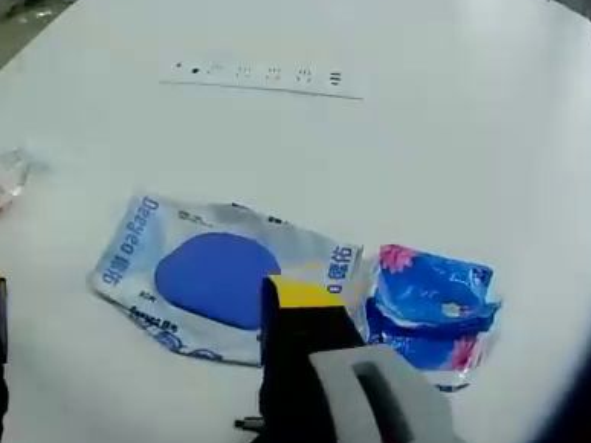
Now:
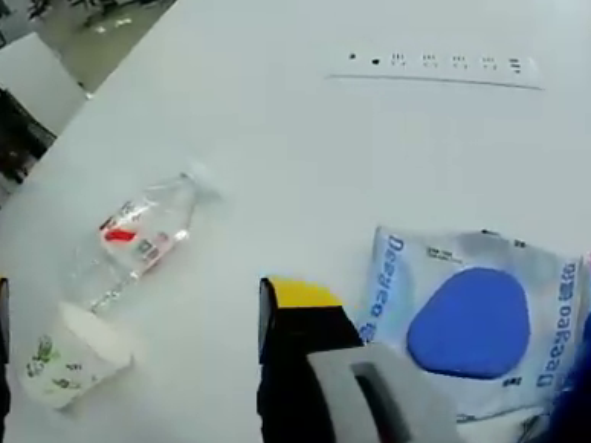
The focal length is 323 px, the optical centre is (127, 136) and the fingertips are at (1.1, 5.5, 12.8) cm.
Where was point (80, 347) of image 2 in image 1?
out of view
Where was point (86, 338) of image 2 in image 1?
out of view
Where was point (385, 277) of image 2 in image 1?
[135, 225]
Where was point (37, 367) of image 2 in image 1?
out of view
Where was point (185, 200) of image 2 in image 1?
[20, 167]
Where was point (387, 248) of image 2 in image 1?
[140, 205]
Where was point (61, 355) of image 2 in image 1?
out of view
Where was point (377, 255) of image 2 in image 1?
[131, 210]
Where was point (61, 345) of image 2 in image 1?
out of view
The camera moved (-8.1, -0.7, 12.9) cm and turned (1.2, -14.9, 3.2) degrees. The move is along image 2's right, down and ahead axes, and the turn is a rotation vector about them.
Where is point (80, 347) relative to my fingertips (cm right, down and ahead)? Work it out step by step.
Match in image 1: out of view, so can't triangulate
Depth by eye ~ 20.2 cm
Right of the camera ~ -3.6 cm
Down from the camera ~ 15.9 cm
Offset = (right, down, depth) - fingertips = (-3.6, 15.9, 20.2) - (1.1, 5.5, 12.8) = (-4.7, 10.4, 7.4) cm
Would closing now pinch that exact spot? no
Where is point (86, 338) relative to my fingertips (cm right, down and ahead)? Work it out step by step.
Match in image 1: out of view, so can't triangulate
Depth by eye ~ 20.9 cm
Right of the camera ~ -3.1 cm
Down from the camera ~ 15.4 cm
Offset = (right, down, depth) - fingertips = (-3.1, 15.4, 20.9) - (1.1, 5.5, 12.8) = (-4.2, 9.9, 8.1) cm
Would closing now pinch that exact spot? no
